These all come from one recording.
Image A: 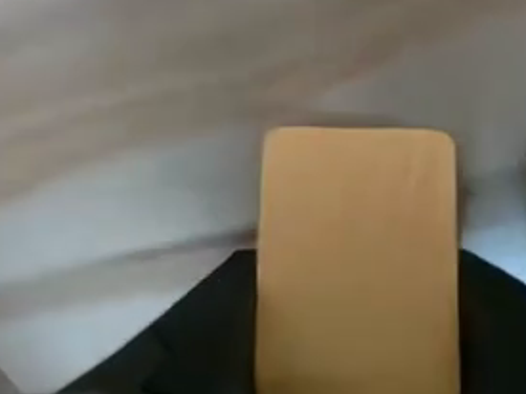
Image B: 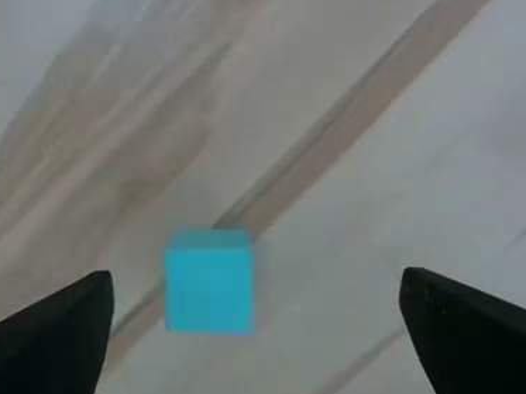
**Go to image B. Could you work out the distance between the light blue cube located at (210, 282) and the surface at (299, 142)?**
2.5 in.

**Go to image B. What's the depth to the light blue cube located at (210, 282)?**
6.0 in.

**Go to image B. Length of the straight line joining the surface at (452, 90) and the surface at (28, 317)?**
6.5 in.

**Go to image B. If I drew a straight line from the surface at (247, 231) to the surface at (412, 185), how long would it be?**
2.6 in.

